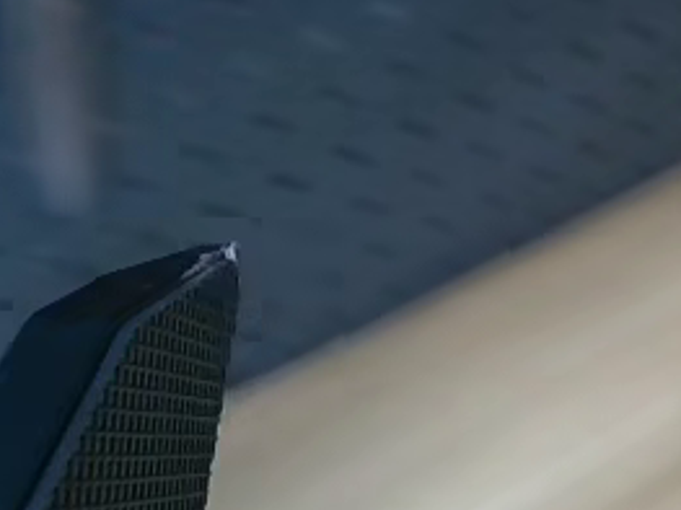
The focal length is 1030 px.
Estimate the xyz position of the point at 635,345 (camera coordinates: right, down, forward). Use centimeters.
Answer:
(10.4, 3.3, 35.3)

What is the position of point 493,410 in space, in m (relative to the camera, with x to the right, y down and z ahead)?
(0.053, 0.053, 0.351)

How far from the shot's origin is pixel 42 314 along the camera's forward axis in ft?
0.277

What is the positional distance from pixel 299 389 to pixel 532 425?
3.32 inches

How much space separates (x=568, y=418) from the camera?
342 mm

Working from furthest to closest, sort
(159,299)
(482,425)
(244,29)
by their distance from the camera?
(482,425) > (244,29) > (159,299)

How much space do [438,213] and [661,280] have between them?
8.7 cm

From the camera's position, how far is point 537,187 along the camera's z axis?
38.5cm

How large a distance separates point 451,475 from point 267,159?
12.0 cm

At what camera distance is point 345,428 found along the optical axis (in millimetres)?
360

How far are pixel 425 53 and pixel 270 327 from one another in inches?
4.78

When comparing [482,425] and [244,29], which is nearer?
[244,29]

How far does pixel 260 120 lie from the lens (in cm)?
31.3

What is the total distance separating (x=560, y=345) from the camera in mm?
360

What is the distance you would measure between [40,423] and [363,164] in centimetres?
27.8

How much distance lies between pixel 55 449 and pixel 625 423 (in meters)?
0.292

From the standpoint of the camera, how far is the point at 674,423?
0.331m

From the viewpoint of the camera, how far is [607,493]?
0.323 metres

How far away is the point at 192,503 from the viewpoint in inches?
3.71

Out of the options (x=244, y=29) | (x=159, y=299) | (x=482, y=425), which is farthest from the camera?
(x=482, y=425)

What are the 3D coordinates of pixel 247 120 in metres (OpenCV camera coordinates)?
(-0.027, -0.040, 0.311)

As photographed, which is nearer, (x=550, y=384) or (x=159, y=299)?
(x=159, y=299)
